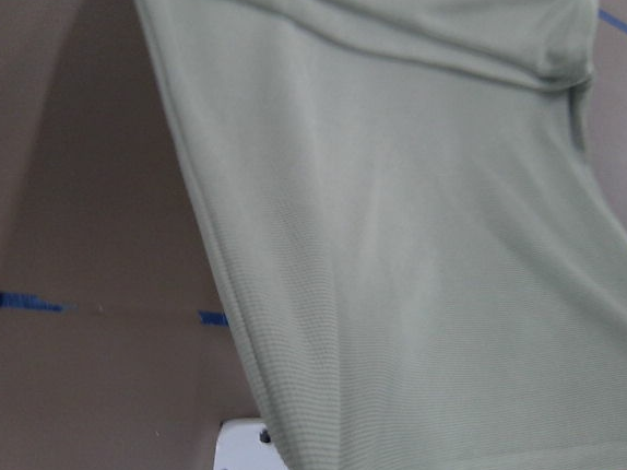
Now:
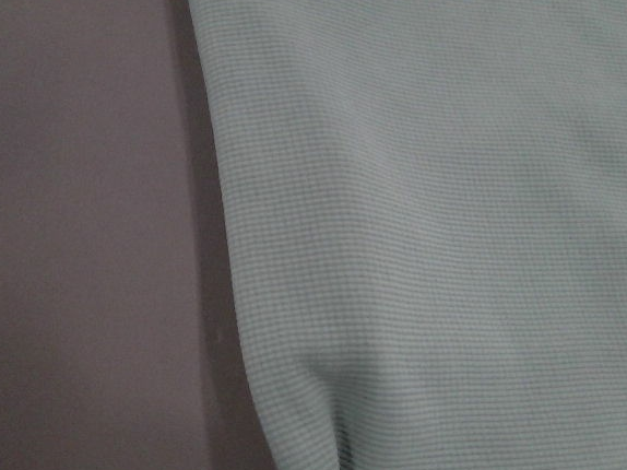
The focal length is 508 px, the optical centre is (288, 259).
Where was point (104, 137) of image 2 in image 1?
out of view
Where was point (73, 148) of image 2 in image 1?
out of view
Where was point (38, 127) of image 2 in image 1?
out of view
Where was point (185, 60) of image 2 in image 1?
out of view
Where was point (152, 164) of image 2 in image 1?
out of view
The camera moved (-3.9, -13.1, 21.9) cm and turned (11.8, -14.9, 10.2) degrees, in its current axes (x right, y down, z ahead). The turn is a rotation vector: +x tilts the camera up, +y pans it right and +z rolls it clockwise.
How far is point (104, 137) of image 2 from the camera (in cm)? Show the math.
Same point in image 1: out of view, so can't triangulate
Depth by eye ~ 16.8 cm
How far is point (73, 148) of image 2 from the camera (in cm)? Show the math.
Same point in image 1: out of view, so can't triangulate
Depth by eye ~ 16.6 cm
